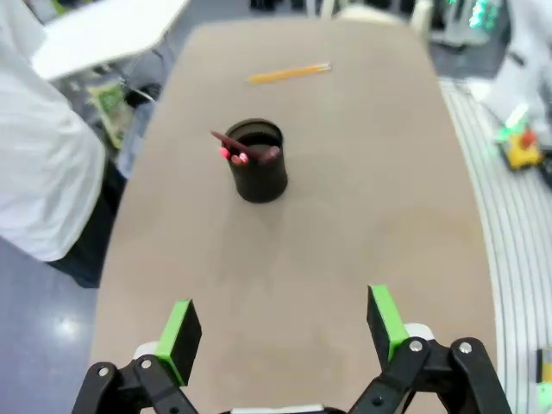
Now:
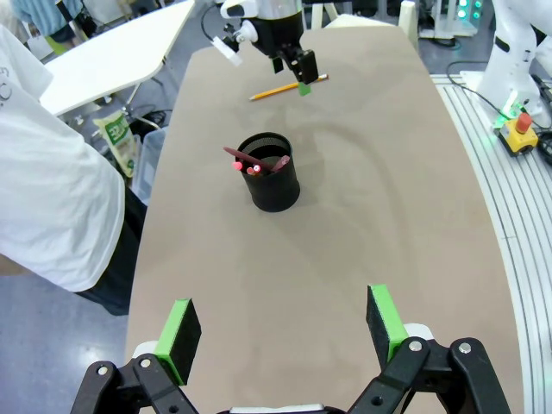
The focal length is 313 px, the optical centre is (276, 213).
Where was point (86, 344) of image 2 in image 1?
[60, 315]
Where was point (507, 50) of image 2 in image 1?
[521, 65]
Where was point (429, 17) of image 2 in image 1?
[440, 19]
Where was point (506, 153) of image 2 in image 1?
[505, 168]
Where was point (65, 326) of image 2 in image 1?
[42, 295]
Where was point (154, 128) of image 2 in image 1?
[148, 101]
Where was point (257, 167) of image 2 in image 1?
[243, 156]
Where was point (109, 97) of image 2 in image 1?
[107, 65]
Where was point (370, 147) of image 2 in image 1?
[366, 144]
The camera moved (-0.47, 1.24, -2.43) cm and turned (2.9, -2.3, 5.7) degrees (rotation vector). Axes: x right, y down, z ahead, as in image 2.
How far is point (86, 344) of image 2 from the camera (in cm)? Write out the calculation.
Same point in image 1: (60, 315)
Lens distortion: too large to triangulate
Depth by eye ≈ 143.7 cm
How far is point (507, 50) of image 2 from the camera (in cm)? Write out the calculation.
Same point in image 1: (521, 65)
Lens distortion: too large to triangulate
Depth by eye ≈ 53.3 cm
